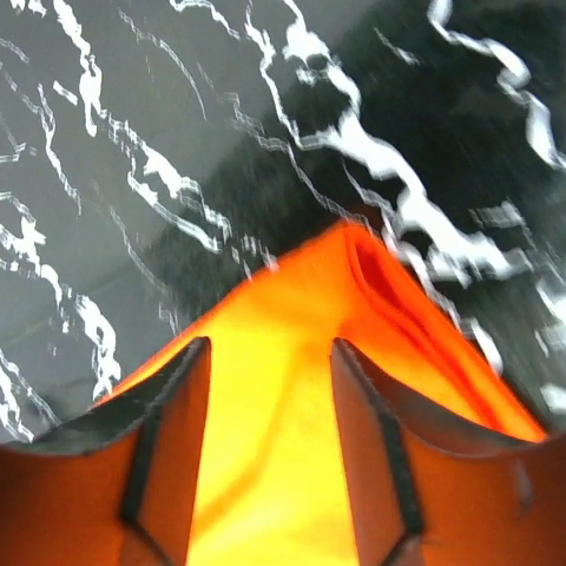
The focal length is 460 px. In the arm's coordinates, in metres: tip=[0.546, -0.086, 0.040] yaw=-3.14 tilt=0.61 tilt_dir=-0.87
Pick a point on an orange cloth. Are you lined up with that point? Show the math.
Orange cloth: at (271, 488)
Spot straight below the gripper: (289, 324)
Offset right in the image ~ -0.008 m
Offset up in the image ~ -0.081 m
Image right, in the arm's axes = (cos(yaw), sin(yaw)) = (cos(-3.14), sin(-3.14)) = (-1.000, -0.002)
Image up, in the arm's axes = (-sin(yaw), cos(yaw)) = (0.002, -1.000)
Move = offset right * image right + offset up * image up = -0.008 * (-1.000, -0.002) + (-0.081) * (0.002, -1.000) = (0.008, 0.081) m
Target = tip + move = (0.546, -0.086) + (0.008, 0.081) = (0.554, -0.005) m
Length of the move = sqrt(0.008**2 + 0.081**2) = 0.081 m
Lined up (within 0.02 m)? 0.081 >= 0.02, so no
